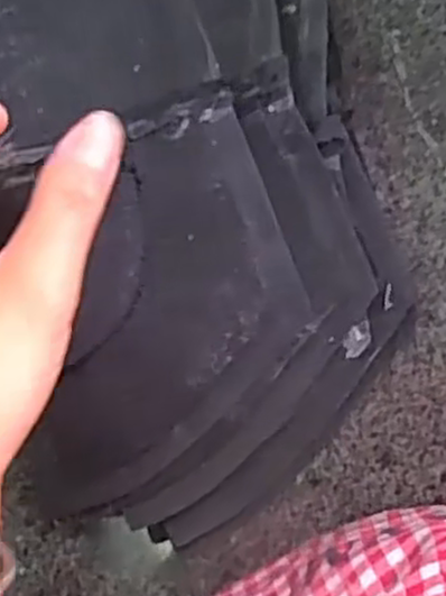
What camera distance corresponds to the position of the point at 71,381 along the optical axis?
0.991 ft

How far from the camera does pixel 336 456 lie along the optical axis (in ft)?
1.071

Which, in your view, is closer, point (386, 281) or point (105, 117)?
point (105, 117)

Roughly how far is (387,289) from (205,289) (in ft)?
0.222

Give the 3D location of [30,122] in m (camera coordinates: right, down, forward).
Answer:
(-0.066, -0.060, 0.287)

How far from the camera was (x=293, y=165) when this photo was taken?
0.274 m

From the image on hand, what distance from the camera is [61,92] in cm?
29.0

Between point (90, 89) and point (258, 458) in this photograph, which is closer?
point (90, 89)

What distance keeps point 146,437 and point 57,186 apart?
0.106 metres

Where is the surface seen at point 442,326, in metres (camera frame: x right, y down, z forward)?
(0.083, 0.011, 0.319)

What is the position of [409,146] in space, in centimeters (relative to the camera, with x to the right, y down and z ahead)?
(7.0, -5.7, 31.6)

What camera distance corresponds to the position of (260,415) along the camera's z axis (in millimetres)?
308

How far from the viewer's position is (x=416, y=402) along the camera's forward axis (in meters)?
0.323

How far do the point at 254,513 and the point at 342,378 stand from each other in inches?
2.59

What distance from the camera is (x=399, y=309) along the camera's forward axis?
0.309m

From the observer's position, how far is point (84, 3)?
29.8 cm

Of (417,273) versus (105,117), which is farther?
(417,273)

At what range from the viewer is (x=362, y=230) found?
0.965 feet

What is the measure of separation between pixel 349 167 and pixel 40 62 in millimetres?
115

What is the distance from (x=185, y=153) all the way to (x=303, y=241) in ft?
0.164

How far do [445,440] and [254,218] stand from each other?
0.117 m
